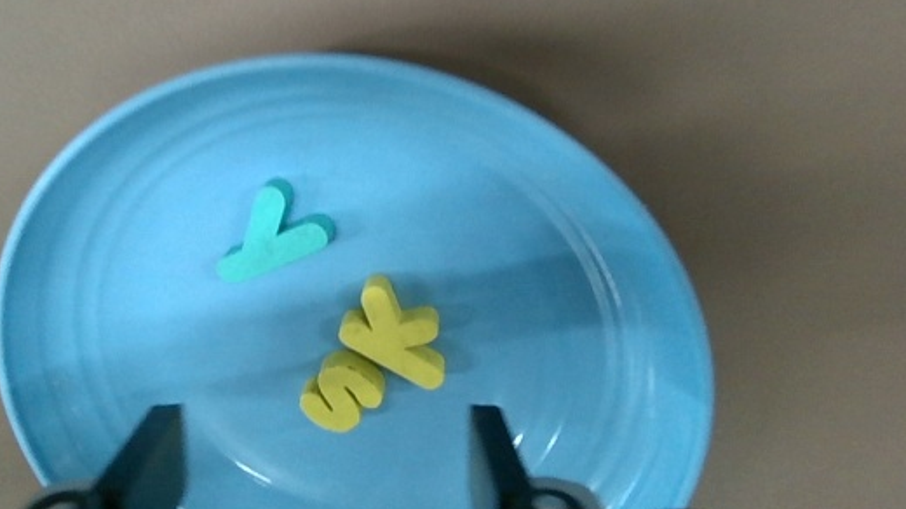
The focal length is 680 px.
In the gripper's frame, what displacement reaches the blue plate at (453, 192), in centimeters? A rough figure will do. Right: 3 cm, up: 6 cm, forward: 2 cm
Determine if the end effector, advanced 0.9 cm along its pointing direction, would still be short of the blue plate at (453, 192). Yep
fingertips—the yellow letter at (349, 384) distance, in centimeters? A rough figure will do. 3 cm
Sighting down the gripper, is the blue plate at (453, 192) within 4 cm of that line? Nope
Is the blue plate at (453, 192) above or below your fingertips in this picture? Above
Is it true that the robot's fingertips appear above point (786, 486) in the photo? Yep
